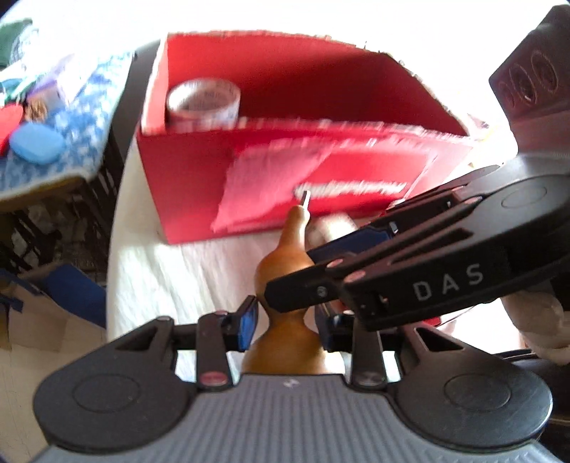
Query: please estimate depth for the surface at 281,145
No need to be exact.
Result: The camera is 16 centimeters from the surface at 281,145.
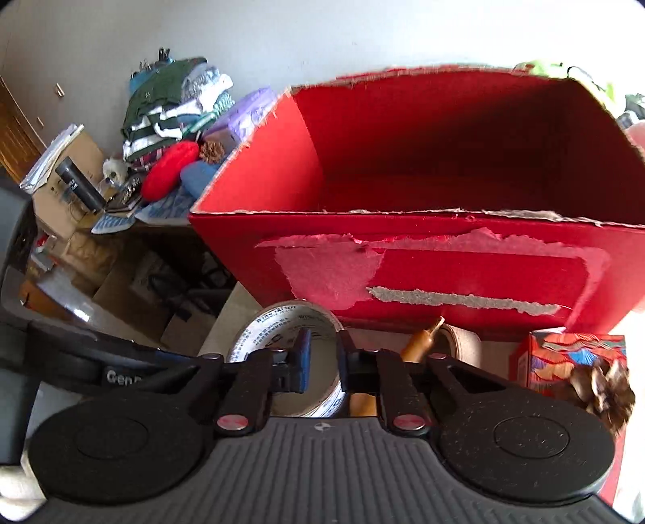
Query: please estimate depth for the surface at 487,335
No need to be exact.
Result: The camera is 19 centimeters from the surface at 487,335.
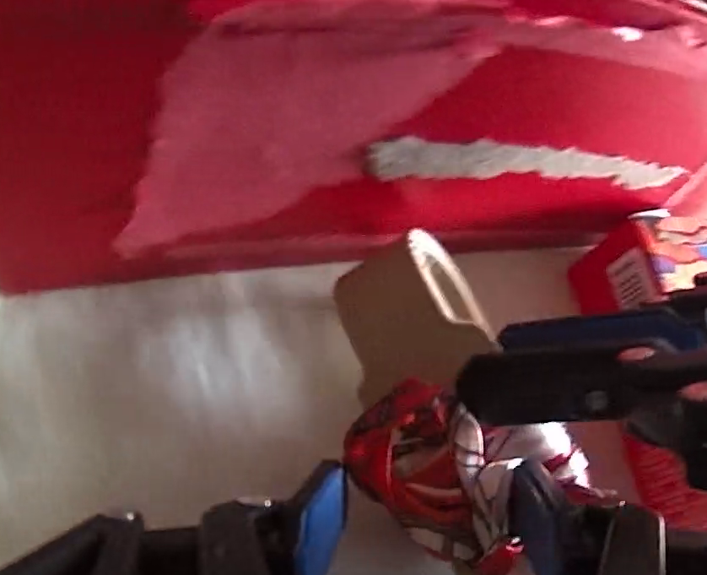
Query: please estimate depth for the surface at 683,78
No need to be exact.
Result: The camera is 15 centimeters from the surface at 683,78.
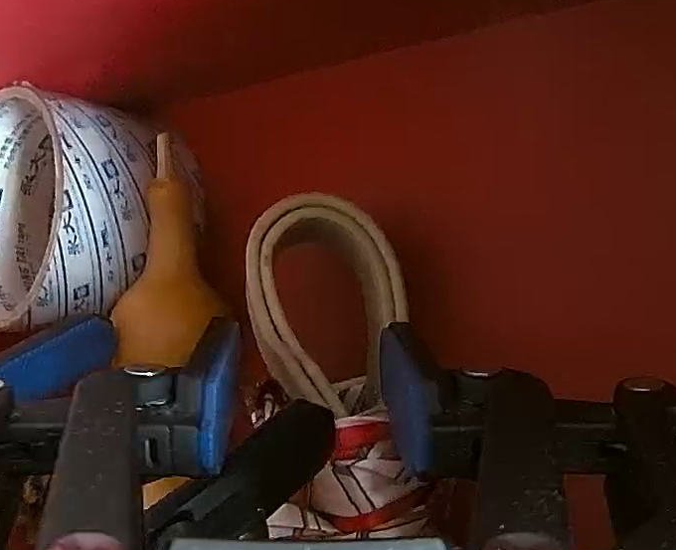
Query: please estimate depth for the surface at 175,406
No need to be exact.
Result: The camera is 10 centimeters from the surface at 175,406.
